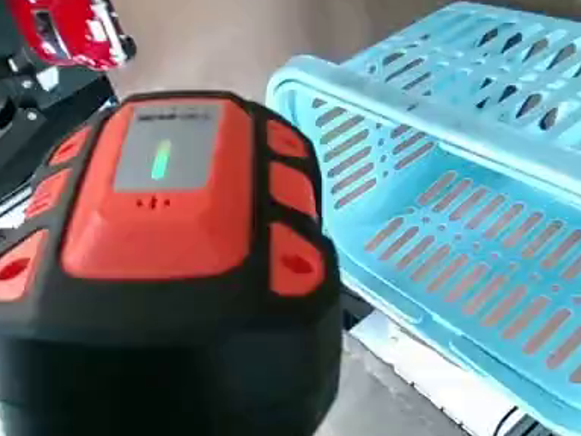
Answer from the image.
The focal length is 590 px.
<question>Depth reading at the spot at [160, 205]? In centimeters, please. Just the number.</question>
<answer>11.0</answer>
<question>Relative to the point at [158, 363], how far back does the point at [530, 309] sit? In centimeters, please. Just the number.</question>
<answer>39.6</answer>
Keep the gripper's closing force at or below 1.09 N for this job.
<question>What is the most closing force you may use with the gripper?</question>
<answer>1.09 N</answer>
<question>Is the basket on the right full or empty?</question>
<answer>Empty</answer>
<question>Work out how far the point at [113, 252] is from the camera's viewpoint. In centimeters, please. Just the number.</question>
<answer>10.0</answer>
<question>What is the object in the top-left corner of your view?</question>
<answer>It looks like a shiny red toy car.</answer>
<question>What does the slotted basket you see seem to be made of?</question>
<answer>It seems to be made of plastic.</answer>
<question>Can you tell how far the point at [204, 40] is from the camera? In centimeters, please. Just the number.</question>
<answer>94.4</answer>
